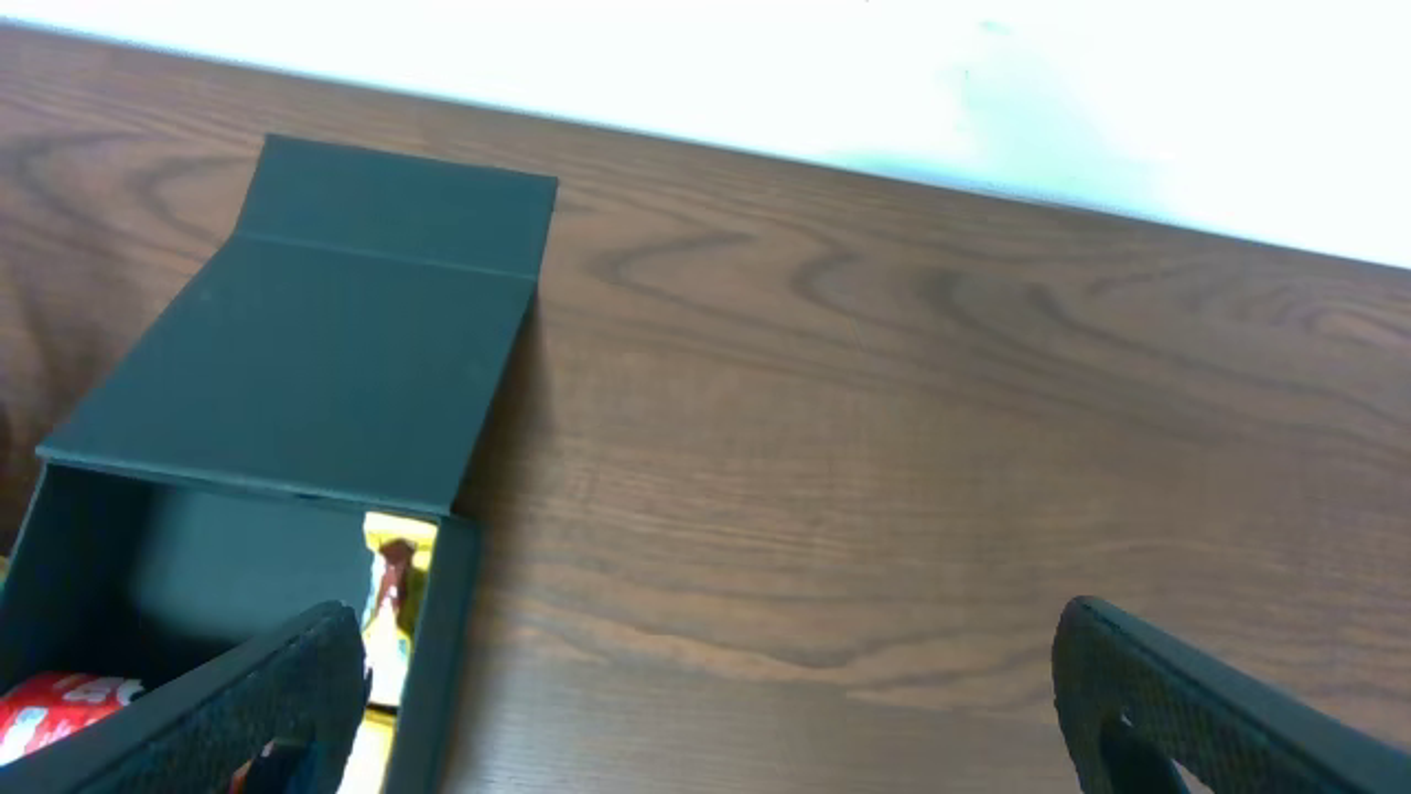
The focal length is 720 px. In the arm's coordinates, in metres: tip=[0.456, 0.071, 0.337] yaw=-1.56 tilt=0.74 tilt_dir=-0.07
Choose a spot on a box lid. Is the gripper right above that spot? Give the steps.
Box lid: pixel (305, 382)
Going straight down, the gripper lands at: (656, 629)
Offset right in the picture ≈ -0.198 m
Offset up in the picture ≈ 0.127 m
Picture right, in the arm's axes = (cos(yaw), sin(yaw)) = (cos(-1.56), sin(-1.56)) = (0.011, -1.000)
Picture up, in the arm's axes = (-sin(yaw), cos(yaw)) = (1.000, 0.011)
Move = offset right × picture right + offset up × picture up = -0.198 × (0.011, -1.000) + 0.127 × (1.000, 0.011) = (0.125, 0.199) m
New position = tip + move = (0.456, 0.071) + (0.125, 0.199) = (0.581, 0.270) m
Length of the move = √(0.125² + 0.199²) = 0.235 m
Lined up (within 0.02 m)? 0.235 ≥ 0.02, so no
